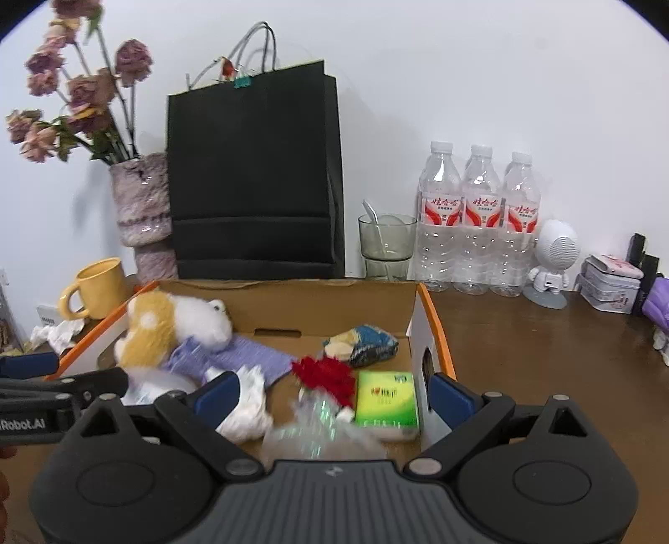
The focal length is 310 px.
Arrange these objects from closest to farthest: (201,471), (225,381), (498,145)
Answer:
(201,471) → (225,381) → (498,145)

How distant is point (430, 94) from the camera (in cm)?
37.6

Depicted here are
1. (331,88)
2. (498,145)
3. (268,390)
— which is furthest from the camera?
(498,145)

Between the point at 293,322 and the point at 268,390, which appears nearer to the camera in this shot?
the point at 268,390

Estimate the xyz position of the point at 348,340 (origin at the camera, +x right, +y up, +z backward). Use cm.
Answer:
(1.3, -4.0, -31.6)

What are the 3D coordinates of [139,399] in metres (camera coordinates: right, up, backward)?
(-0.159, -0.080, -0.207)

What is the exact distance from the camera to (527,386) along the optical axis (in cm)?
27.1

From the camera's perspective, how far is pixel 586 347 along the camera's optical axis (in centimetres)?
31.4

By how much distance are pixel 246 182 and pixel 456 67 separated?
0.36 m

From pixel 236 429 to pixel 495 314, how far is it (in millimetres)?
367

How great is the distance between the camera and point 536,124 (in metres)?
0.35

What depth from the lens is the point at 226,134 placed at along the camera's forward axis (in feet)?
1.18

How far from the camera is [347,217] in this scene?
49.0 cm

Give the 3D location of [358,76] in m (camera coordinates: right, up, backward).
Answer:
(0.036, 0.341, -0.381)

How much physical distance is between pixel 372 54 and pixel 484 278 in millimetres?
394

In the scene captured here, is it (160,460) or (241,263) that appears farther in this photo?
(241,263)

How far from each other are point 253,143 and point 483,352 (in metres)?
0.38

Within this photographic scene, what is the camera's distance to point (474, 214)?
0.40 metres

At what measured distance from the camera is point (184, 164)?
38.3 centimetres

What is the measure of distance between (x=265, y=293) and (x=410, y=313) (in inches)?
6.51

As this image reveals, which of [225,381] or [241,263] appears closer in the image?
[225,381]

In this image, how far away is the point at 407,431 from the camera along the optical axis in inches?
8.45

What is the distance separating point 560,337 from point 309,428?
14.35 inches
